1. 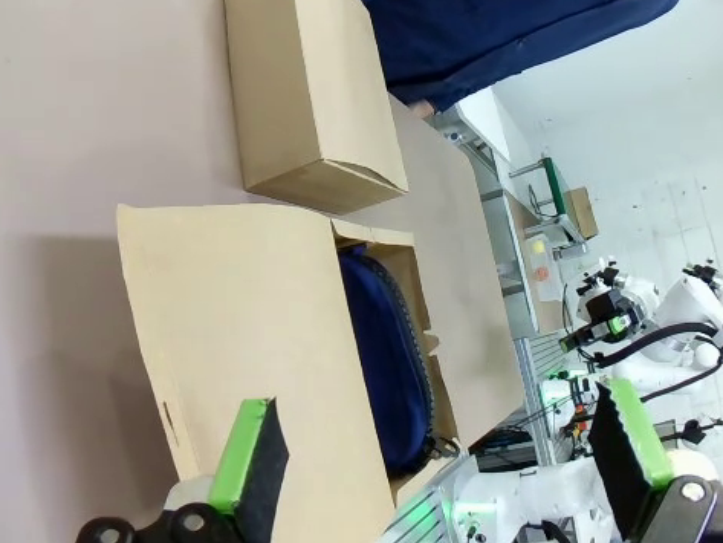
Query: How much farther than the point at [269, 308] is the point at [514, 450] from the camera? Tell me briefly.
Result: Roughly 226.4 centimeters.
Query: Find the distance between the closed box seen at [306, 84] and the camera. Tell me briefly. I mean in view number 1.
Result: I'd say 46.0 centimeters.
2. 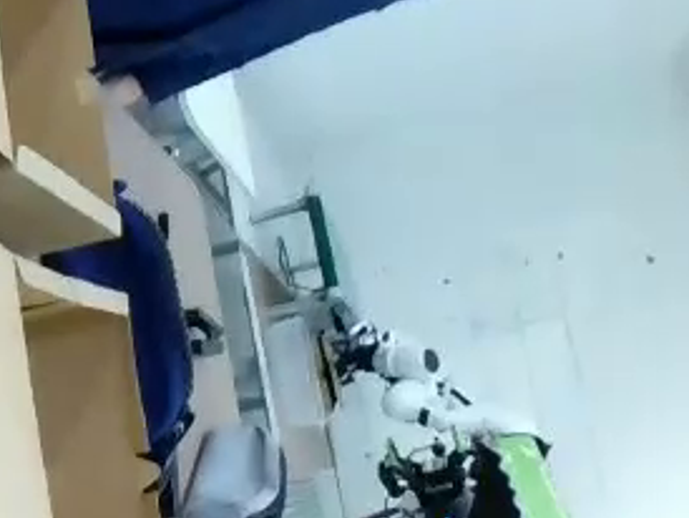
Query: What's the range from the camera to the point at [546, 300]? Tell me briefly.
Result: Its depth is about 395.8 centimeters.
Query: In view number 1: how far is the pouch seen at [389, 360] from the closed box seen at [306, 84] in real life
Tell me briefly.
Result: Around 25.9 centimeters.
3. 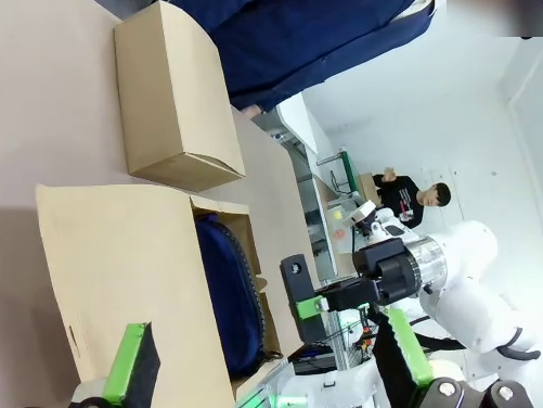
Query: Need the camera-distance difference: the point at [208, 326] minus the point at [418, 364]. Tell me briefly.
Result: 29.7 centimeters farther.
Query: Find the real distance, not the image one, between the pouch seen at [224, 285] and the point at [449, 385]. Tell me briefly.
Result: Roughly 42.7 centimeters in a straight line.
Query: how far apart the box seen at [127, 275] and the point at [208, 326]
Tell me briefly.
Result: It's about 12.8 centimeters.
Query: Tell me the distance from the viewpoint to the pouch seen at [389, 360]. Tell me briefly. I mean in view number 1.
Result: 51.0 centimeters.
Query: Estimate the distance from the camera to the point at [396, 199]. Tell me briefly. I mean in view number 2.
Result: Estimated at 414.2 centimeters.
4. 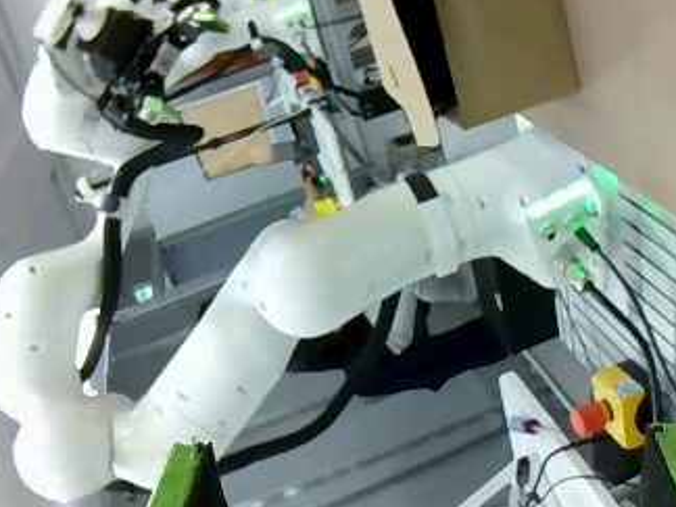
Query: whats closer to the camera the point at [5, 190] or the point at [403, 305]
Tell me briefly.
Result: The point at [403, 305] is nearer the lens.
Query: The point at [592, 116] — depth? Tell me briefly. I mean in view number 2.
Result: Its depth is about 416.4 centimeters.
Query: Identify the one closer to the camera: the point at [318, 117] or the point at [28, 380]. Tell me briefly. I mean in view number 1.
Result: The point at [28, 380], by the look of it.
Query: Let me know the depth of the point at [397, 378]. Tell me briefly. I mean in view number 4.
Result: It's about 303.9 centimeters away.
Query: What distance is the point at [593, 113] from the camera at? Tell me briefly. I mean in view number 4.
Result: 47.0 centimeters or so.
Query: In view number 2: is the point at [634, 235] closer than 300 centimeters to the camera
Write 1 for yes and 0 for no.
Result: 0
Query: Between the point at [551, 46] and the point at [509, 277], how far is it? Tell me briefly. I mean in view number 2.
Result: Estimated: 102.4 centimeters.
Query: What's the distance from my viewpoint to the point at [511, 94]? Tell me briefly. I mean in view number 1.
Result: Roughly 351.8 centimeters from the viewpoint.
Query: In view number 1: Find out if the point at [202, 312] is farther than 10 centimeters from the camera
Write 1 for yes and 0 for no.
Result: 1
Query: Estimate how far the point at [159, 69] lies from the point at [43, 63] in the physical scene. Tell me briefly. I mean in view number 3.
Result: Straight line: 14.8 centimeters.
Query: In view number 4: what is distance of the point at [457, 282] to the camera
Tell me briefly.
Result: I'd estimate 297.9 centimeters.
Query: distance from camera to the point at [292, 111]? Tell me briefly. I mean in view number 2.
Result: About 400.2 centimeters.
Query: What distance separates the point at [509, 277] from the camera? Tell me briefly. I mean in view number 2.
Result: 400.3 centimeters from the camera.
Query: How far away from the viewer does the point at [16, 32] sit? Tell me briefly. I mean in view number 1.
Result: I'd say 29.7 centimeters.
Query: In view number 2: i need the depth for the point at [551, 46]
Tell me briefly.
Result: It's roughly 387.6 centimeters from the lens.
